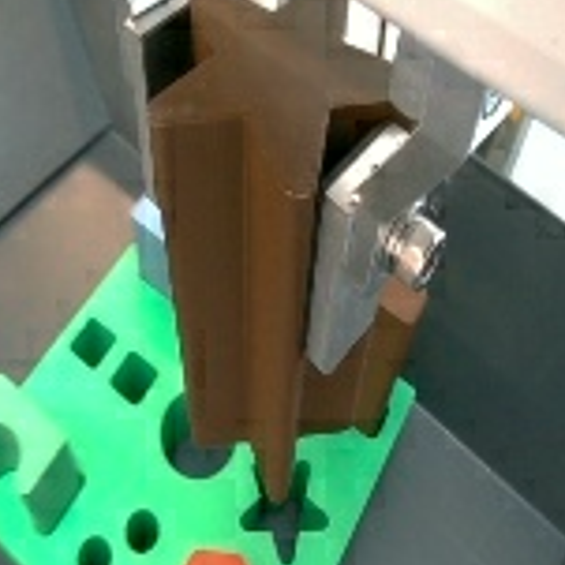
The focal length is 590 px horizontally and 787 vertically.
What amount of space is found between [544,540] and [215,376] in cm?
36.7

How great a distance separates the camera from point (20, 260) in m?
0.507

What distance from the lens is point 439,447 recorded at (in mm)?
462

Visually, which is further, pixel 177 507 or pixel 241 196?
pixel 177 507

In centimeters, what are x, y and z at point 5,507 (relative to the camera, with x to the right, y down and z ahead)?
(-17.8, 10.8, 35.2)

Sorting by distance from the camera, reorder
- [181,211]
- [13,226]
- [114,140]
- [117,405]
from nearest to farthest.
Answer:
[181,211], [117,405], [13,226], [114,140]

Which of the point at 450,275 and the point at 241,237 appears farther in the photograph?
the point at 450,275

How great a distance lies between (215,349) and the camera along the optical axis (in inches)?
6.03

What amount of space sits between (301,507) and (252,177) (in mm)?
314

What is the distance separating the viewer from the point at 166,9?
13.7 cm

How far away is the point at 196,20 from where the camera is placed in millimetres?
139

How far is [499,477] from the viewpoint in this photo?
0.454m

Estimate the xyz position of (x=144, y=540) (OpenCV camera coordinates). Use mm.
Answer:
(-95, 133, 384)

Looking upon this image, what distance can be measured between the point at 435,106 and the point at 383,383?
271mm

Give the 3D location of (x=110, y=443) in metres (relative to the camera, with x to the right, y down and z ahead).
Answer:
(-0.116, 0.082, 0.381)

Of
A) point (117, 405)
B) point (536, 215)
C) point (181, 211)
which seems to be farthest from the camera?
point (117, 405)

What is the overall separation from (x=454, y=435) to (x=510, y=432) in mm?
47

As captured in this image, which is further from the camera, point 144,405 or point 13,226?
point 13,226

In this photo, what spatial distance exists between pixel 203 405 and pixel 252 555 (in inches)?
8.46

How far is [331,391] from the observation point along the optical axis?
169mm

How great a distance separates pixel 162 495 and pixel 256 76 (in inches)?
11.40

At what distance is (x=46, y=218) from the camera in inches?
20.91

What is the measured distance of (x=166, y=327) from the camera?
0.430 metres
